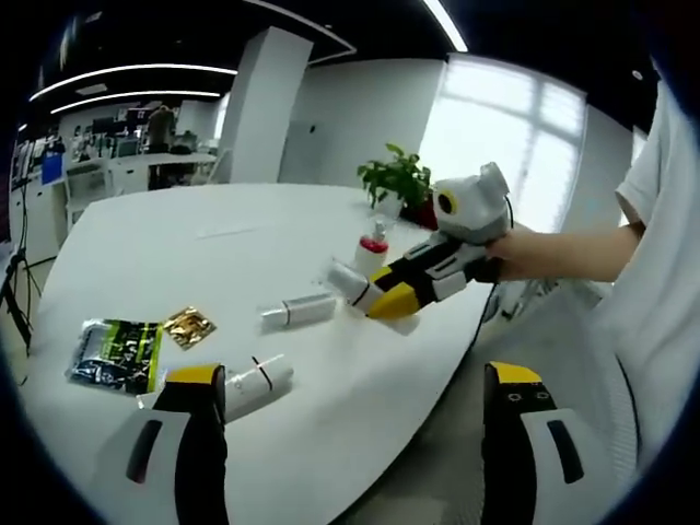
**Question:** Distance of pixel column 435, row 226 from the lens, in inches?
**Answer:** That's 44.2 in.

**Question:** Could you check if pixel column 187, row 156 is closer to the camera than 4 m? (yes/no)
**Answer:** Yes

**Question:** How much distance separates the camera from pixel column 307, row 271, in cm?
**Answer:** Somewhere near 47.8 cm.

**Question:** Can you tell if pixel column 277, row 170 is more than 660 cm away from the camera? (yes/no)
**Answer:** No

